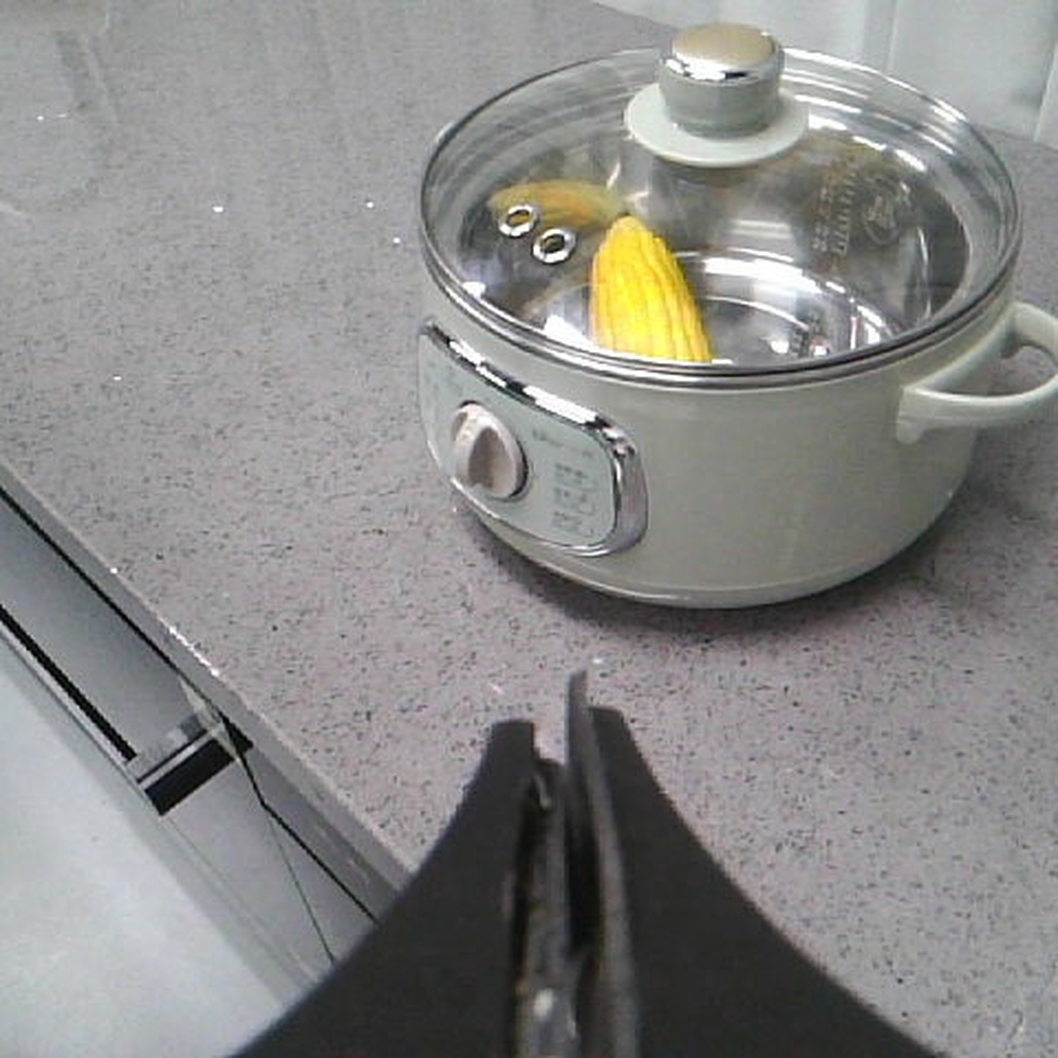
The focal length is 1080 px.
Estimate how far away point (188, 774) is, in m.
0.68
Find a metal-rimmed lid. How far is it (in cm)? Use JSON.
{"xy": [834, 243], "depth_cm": 49.4}
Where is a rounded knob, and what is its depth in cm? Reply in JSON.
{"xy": [490, 461], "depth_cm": 41.1}
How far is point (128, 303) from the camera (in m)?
0.65
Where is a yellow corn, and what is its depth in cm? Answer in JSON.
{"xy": [642, 298], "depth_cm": 46.4}
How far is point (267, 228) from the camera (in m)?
0.70
